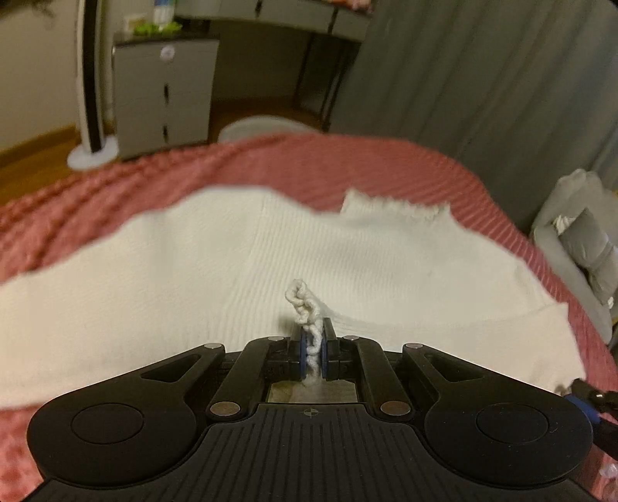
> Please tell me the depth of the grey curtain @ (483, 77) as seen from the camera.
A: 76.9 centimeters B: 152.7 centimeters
A
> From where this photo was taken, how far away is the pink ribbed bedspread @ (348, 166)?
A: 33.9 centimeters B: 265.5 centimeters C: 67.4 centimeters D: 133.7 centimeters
A
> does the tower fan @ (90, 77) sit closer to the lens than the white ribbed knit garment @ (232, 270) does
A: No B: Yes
A
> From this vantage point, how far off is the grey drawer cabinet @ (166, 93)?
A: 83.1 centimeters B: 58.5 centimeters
A
